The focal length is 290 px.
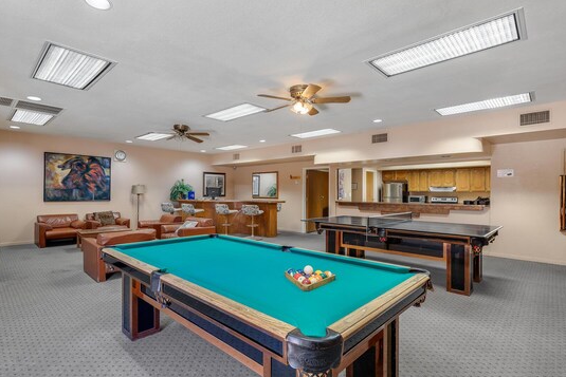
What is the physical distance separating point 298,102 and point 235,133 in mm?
3356

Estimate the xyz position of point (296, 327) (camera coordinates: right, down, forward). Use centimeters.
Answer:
(5, 54, 111)

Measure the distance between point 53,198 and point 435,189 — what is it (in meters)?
10.3

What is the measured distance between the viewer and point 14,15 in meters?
2.27

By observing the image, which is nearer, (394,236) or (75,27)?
(75,27)

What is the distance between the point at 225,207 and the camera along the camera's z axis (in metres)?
7.77

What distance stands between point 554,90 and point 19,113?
8646mm

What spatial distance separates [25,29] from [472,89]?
5130 mm

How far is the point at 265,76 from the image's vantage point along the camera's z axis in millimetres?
3621

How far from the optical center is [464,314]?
10.5 ft

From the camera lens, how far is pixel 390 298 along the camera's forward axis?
1462 mm

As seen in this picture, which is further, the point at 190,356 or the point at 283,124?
the point at 283,124

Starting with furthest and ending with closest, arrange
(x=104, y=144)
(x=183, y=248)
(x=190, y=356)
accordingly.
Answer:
(x=104, y=144) > (x=183, y=248) > (x=190, y=356)

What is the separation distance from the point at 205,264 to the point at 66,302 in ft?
7.81

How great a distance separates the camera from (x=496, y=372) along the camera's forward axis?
85.4 inches

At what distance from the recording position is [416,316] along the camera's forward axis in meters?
3.13

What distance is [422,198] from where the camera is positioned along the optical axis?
340 inches

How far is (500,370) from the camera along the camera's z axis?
2.20 meters

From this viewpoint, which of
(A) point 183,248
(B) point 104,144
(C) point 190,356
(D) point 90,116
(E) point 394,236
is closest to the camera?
(C) point 190,356

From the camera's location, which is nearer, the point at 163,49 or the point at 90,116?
the point at 163,49

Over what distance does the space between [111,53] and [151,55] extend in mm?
398

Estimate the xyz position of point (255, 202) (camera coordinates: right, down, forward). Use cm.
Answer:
(-82, 41, 838)

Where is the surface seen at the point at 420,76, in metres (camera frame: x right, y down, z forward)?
(1.67, -1.37, 3.73)
